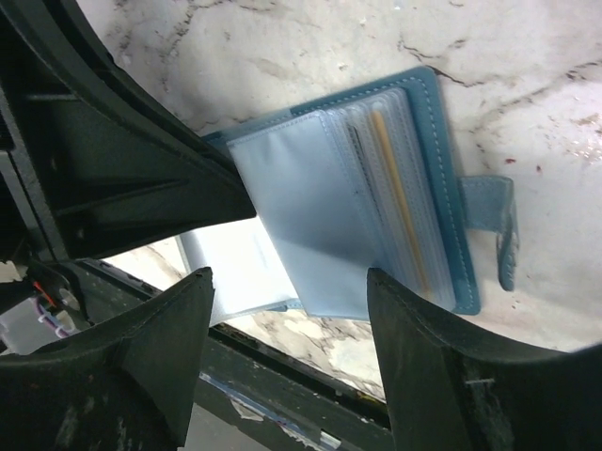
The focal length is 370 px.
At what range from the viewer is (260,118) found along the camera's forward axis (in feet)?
0.538

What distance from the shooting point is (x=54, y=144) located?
124mm

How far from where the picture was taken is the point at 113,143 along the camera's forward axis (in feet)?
0.429

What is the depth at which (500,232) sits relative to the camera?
0.448ft

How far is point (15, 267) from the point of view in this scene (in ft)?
0.401

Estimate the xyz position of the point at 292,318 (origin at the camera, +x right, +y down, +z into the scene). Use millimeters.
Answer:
(-7, 56, 229)

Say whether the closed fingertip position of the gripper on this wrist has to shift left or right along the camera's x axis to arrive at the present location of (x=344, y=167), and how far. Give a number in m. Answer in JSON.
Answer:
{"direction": "right", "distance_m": 0.020}

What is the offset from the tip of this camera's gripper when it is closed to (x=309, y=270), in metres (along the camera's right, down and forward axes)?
(0.009, 0.000, 0.020)

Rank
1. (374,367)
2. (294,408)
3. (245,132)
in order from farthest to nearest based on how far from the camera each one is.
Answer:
(294,408) → (374,367) → (245,132)

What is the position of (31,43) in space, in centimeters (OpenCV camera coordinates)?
(-7.4, -5.0, 9.9)

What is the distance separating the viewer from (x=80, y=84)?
112 millimetres

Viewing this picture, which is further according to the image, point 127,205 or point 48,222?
point 127,205

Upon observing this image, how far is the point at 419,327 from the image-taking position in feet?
0.281

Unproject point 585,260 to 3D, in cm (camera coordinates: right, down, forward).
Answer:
(9.9, 1.1, 12.7)

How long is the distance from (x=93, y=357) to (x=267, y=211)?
0.104m

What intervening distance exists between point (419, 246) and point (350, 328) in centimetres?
8.1

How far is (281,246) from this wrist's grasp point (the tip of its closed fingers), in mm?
24

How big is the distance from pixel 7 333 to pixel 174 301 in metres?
0.782

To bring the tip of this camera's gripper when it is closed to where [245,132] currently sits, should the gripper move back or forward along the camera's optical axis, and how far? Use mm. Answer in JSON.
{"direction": "forward", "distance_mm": 22}

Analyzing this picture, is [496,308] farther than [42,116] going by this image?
Yes

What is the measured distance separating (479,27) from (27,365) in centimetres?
13.4

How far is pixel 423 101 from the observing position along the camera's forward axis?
0.411 ft

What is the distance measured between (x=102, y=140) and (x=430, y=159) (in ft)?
0.384

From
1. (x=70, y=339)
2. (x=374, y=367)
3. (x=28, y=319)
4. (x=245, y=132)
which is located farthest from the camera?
(x=28, y=319)

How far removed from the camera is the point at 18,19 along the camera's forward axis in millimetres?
96

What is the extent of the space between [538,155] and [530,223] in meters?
0.025

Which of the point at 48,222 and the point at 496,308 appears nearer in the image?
the point at 48,222
